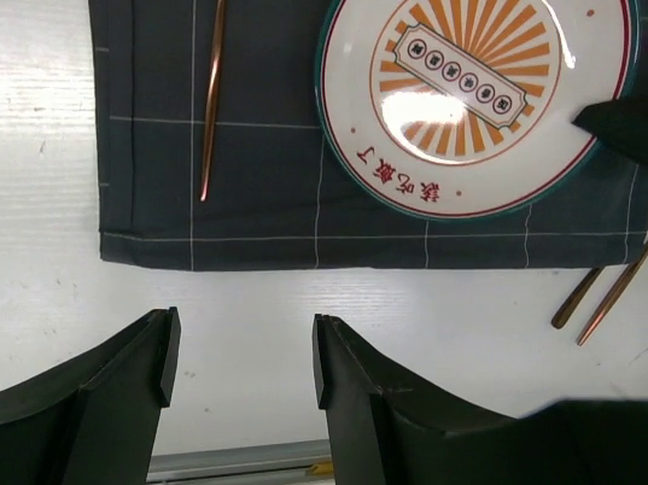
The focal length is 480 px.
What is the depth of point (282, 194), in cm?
36.6
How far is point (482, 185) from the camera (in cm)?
34.9
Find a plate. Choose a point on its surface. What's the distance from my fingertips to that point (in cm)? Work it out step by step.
Where the fingertips would meet: pixel (242, 323), depth ≈ 14.9 cm
Plate: pixel (456, 79), depth ≈ 32.1 cm
Forward = object depth - fingertip depth = 32.1 - 14.9 = 17.2 cm
Right of the fingertips ≈ 13.9 cm
Down from the fingertips ≈ -14.7 cm
Straight-line distance = sqrt(forward^2 + right^2 + down^2) = sqrt(17.2^2 + 13.9^2 + (-14.7)^2) = 26.6 cm
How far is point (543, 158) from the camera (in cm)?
33.6
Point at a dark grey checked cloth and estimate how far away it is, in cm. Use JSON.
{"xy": [284, 208], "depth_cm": 36.9}
